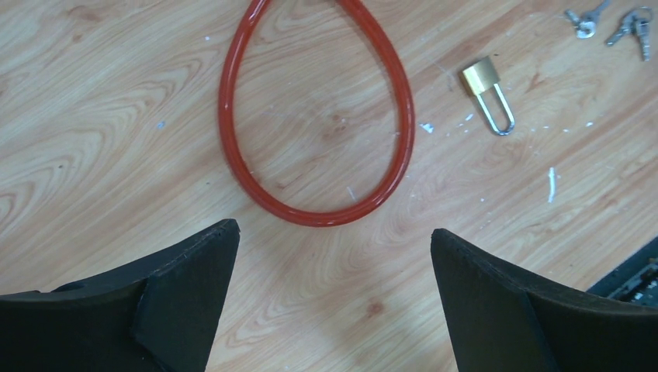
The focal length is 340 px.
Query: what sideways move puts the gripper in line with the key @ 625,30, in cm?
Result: 28.0 cm right
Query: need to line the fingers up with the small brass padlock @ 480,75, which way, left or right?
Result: Right
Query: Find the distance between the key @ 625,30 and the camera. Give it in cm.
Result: 32.4 cm
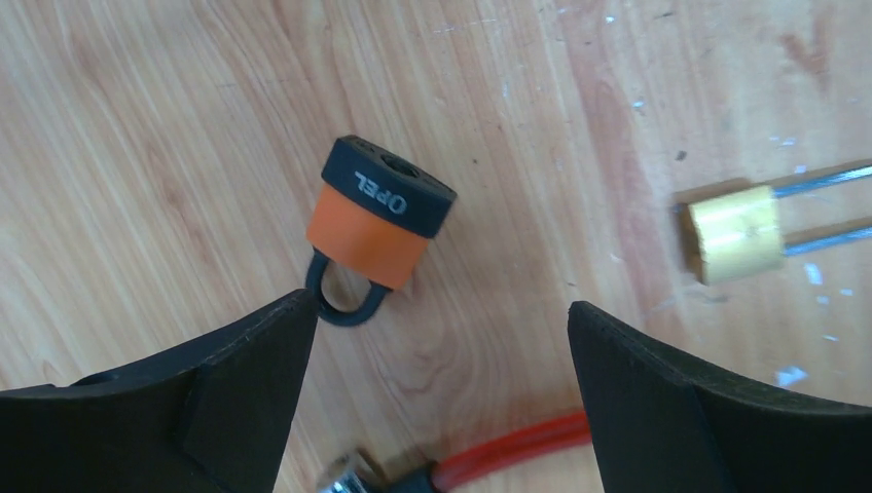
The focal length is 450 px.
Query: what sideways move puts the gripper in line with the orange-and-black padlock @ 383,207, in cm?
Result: 2.0 cm left
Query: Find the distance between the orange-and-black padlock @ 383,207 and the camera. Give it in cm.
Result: 15.0 cm
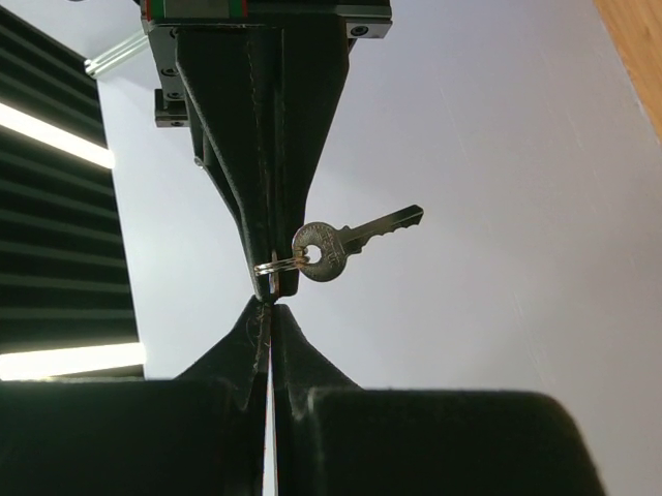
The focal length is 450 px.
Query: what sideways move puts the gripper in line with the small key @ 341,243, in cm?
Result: 1.8 cm right
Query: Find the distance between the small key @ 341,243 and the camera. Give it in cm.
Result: 11.5 cm
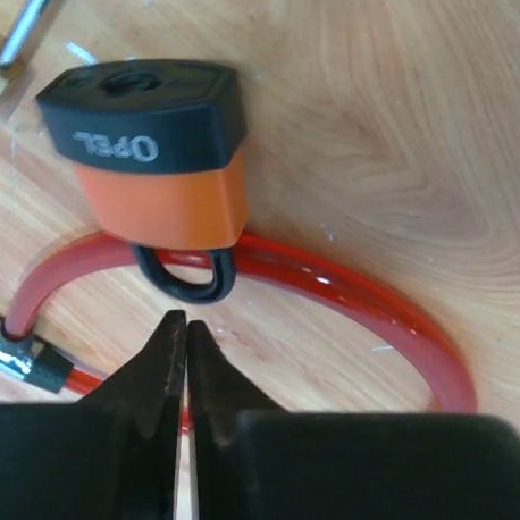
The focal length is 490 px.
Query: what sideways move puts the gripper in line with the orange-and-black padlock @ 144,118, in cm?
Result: 0.8 cm left
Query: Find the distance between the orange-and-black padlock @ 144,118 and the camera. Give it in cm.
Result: 9.7 cm
